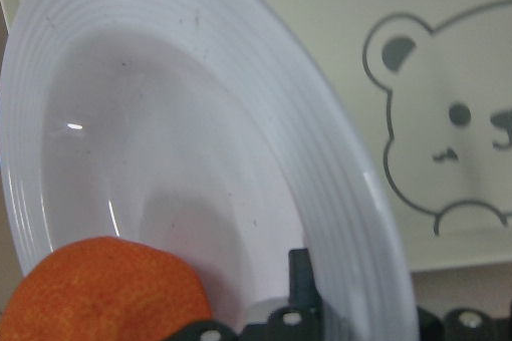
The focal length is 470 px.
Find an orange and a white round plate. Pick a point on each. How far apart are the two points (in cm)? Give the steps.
Orange: pixel (103, 293), depth: about 14.6 cm
White round plate: pixel (170, 120), depth: about 16.2 cm
Difference across the image: about 5.6 cm
Depth difference = 16.2 - 14.6 = 1.6 cm
Distance = sqrt(difference across the image^2 + depth difference^2) = sqrt(5.6^2 + 1.6^2) = 5.8 cm
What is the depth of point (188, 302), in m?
0.163
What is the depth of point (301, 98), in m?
0.106
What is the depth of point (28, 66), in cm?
17.9
